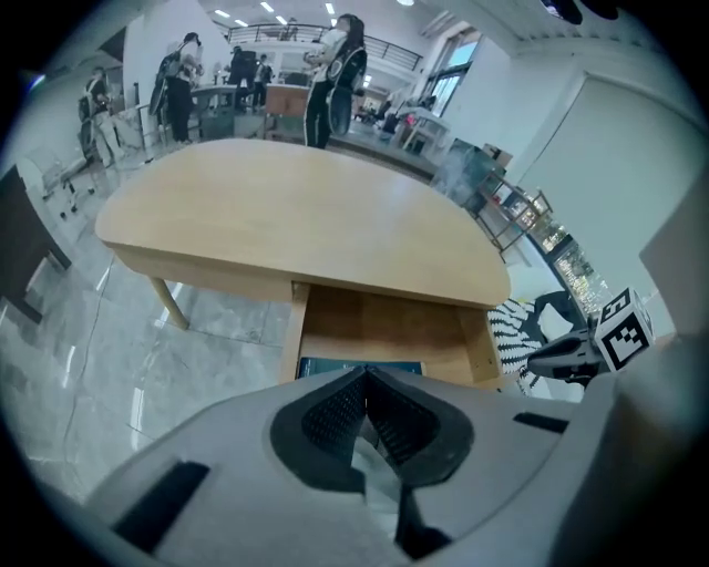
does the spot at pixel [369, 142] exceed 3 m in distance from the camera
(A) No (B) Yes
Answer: A
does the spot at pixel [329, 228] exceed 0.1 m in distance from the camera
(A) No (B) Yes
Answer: B
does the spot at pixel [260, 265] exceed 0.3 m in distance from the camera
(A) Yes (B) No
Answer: B
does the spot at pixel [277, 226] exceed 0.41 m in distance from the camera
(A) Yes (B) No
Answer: B
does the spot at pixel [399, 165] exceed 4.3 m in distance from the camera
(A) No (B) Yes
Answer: A
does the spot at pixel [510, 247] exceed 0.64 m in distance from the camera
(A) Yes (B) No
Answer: A
